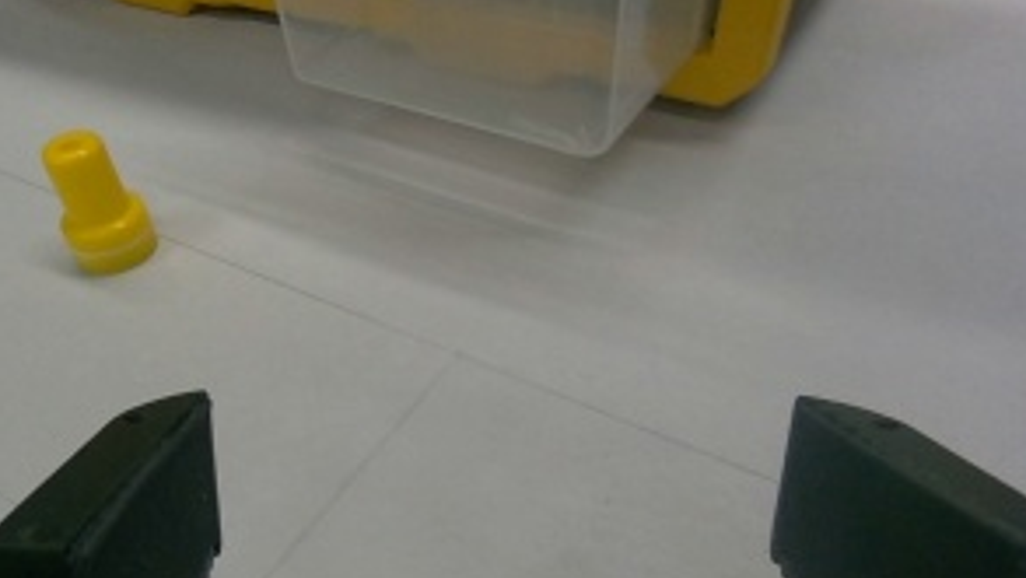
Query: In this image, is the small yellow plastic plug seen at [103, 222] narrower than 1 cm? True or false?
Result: False.
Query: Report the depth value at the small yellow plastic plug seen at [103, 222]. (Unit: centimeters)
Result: The camera is 22.5 cm from the small yellow plastic plug seen at [103, 222].
